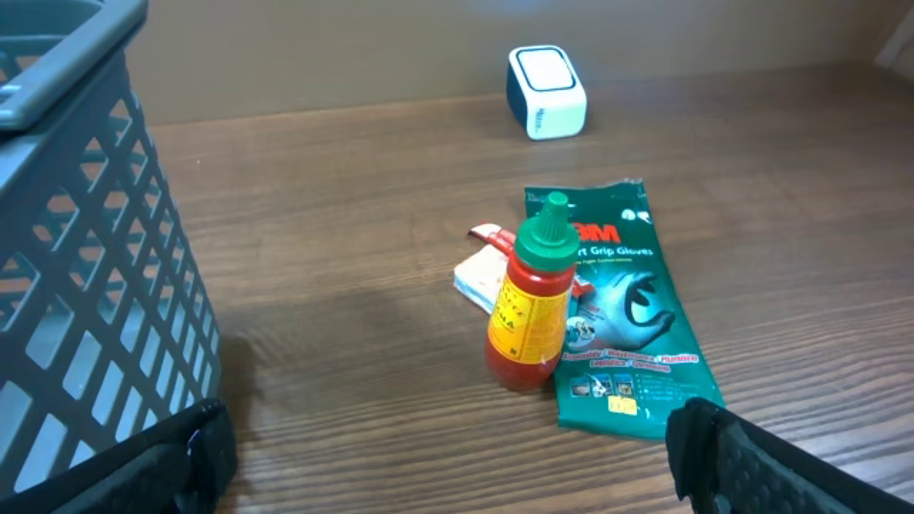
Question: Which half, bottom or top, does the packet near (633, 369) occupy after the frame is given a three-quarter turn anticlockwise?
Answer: bottom

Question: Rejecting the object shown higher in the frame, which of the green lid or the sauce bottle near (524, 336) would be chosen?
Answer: the sauce bottle

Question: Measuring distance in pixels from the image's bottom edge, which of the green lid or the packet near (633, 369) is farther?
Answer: the green lid

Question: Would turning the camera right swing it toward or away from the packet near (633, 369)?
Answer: toward

